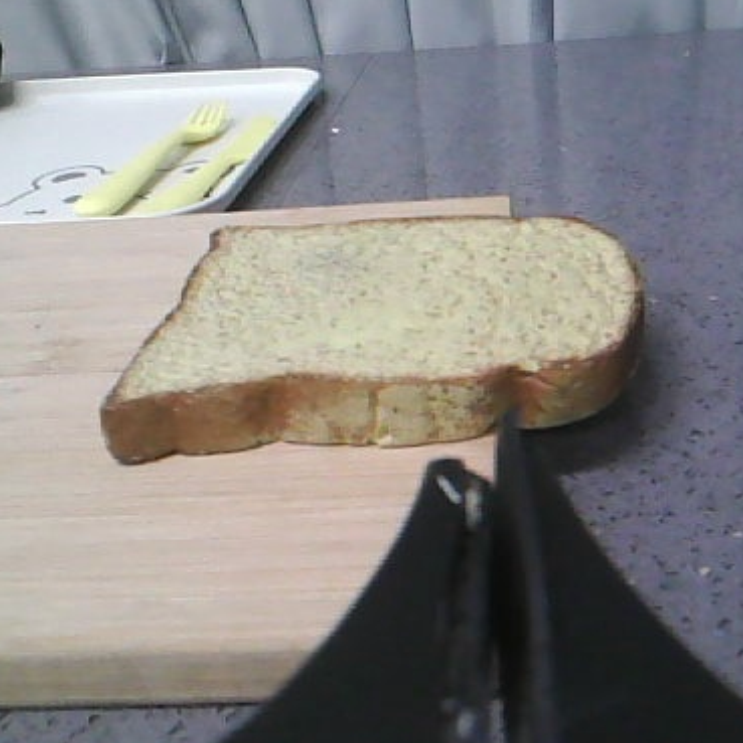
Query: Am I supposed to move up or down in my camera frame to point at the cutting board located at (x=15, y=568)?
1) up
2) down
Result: 2
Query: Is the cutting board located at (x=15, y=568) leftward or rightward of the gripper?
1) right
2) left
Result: 2
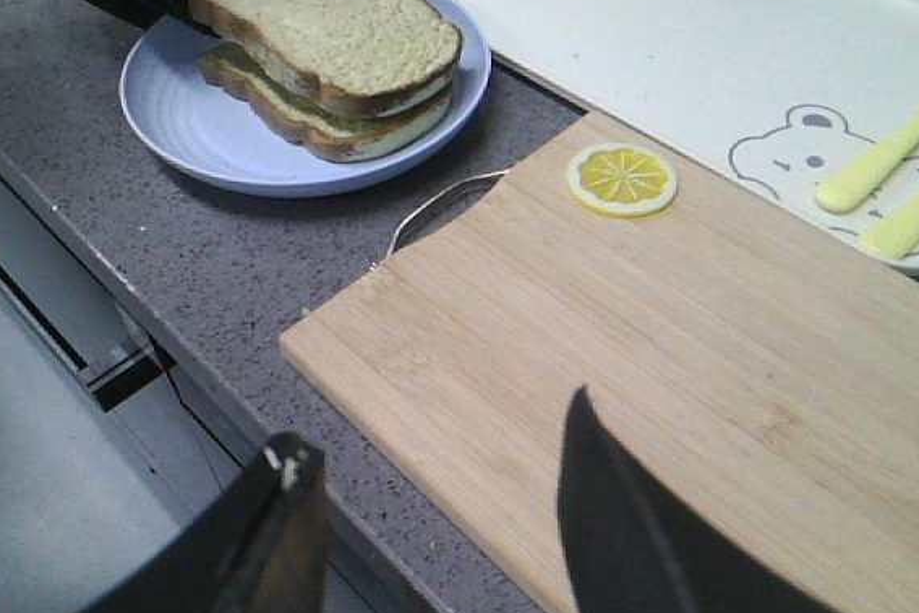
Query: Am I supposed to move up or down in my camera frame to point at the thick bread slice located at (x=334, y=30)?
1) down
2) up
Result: 2
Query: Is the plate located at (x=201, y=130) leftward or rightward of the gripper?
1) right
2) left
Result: 2
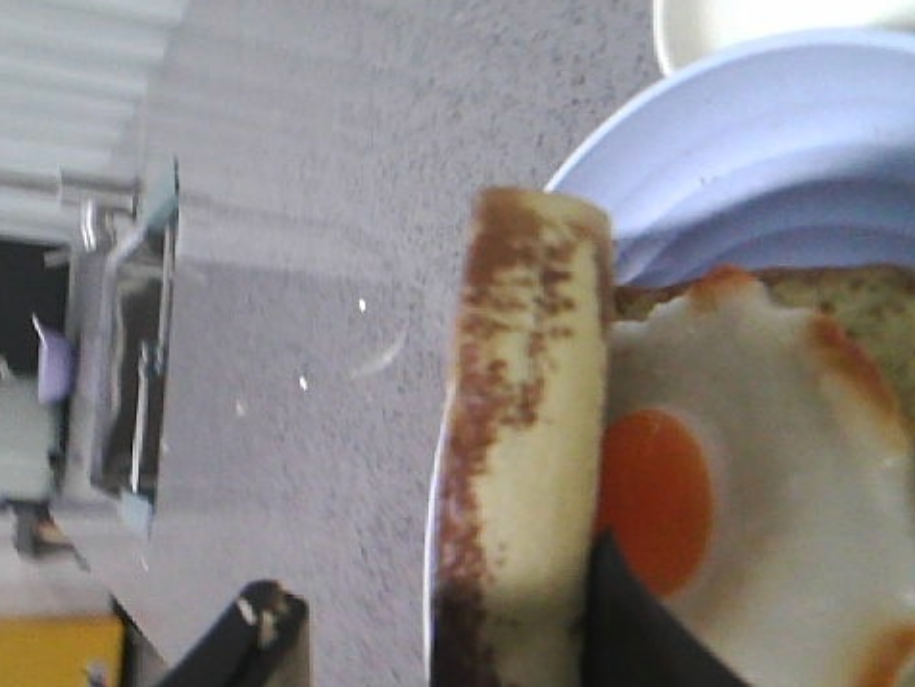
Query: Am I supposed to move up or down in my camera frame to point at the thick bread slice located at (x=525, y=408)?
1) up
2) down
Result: 1
